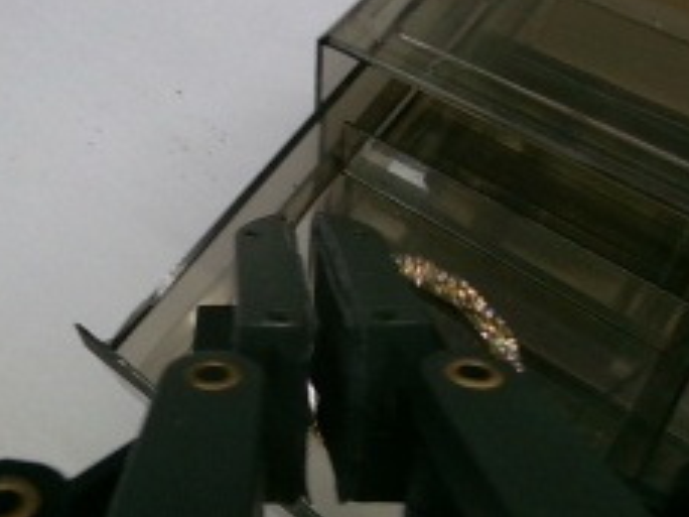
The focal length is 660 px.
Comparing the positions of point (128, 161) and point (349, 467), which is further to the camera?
point (128, 161)

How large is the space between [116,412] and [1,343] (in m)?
0.045

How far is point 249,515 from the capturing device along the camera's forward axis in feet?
0.176

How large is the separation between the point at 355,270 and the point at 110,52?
0.214 m

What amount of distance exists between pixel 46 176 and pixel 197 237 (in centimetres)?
6.4

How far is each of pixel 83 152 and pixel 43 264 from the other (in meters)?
0.048

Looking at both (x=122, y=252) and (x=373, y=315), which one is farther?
(x=122, y=252)

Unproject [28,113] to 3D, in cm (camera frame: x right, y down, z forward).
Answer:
(-12.4, -5.7, 24.0)

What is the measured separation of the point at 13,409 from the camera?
0.184 metres

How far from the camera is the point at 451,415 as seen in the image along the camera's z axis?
67 mm

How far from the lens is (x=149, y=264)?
0.211m

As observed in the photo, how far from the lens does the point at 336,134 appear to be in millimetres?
134

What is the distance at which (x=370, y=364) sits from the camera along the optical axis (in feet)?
0.255

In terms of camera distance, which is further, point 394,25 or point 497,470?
point 394,25

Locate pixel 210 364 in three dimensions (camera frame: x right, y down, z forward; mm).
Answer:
(-15, 12, 73)

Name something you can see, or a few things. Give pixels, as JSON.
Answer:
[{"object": "glittery gold bangle", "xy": [460, 297]}, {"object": "smoked clear plastic box", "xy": [663, 31]}]

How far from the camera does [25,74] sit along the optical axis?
0.250 m

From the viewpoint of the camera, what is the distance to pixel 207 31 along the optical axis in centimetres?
26.6
